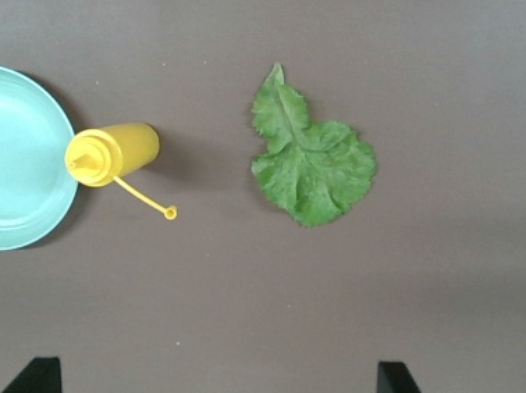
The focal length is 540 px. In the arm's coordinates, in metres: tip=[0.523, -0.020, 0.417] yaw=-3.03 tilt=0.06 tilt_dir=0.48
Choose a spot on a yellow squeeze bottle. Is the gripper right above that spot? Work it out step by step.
Yellow squeeze bottle: at (103, 154)
Spot straight below the gripper: (266, 181)
Gap right in the picture ≈ -0.124 m
Gap up in the picture ≈ 0.043 m
Picture right, in the arm's axes = (cos(yaw), sin(yaw)) = (cos(-3.03), sin(-3.03)) = (-0.994, -0.111)
Picture up, in the arm's axes = (-sin(yaw), cos(yaw)) = (0.111, -0.994)
Move = gap right · picture right + gap up · picture up = -0.124 · (-0.994, -0.111) + 0.043 · (0.111, -0.994) = (0.128, -0.029) m
Goal = tip + move = (0.523, -0.020) + (0.128, -0.029) = (0.651, -0.049) m
Distance to move = √(0.128² + (-0.029)²) = 0.131 m
Lined up (within 0.02 m)? 0.131 ≥ 0.02, so no
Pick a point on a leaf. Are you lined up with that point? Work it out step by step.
Leaf: at (316, 168)
Spot straight below the gripper: (266, 181)
Gap right in the picture ≈ 0.053 m
Gap up in the picture ≈ 0.013 m
Picture right, in the arm's axes = (cos(yaw), sin(yaw)) = (cos(-3.03), sin(-3.03)) = (-0.994, -0.111)
Picture up, in the arm's axes = (-sin(yaw), cos(yaw)) = (0.111, -0.994)
Move = gap right · picture right + gap up · picture up = 0.053 · (-0.994, -0.111) + 0.013 · (0.111, -0.994) = (-0.051, -0.019) m
Goal = tip + move = (0.523, -0.020) + (-0.051, -0.019) = (0.472, -0.039) m
Distance to move = √((-0.051)² + (-0.019)²) = 0.054 m
Lined up (within 0.02 m)? 0.054 ≥ 0.02, so no
